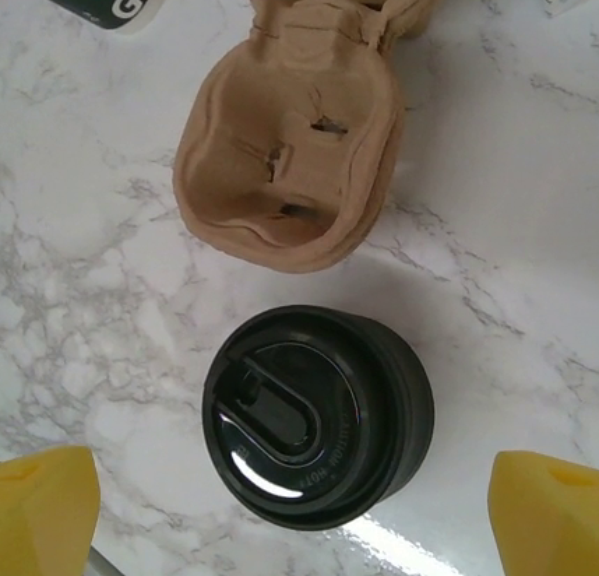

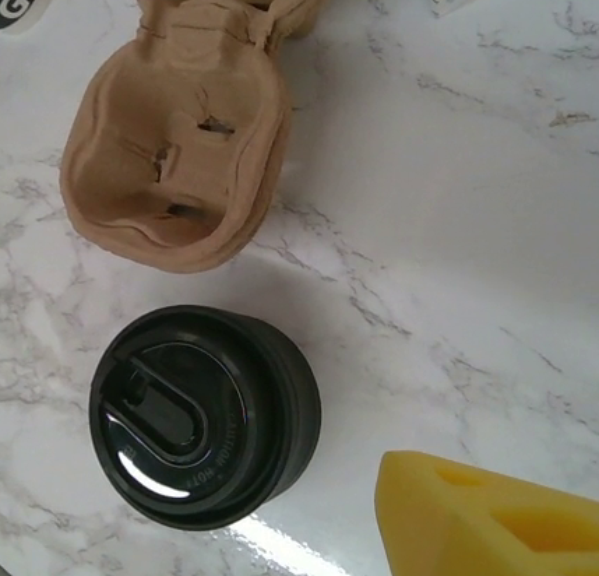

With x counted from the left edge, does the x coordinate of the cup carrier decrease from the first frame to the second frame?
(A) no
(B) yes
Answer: B
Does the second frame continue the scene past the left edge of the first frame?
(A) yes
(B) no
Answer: B
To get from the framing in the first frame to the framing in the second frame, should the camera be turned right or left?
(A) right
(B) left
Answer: A
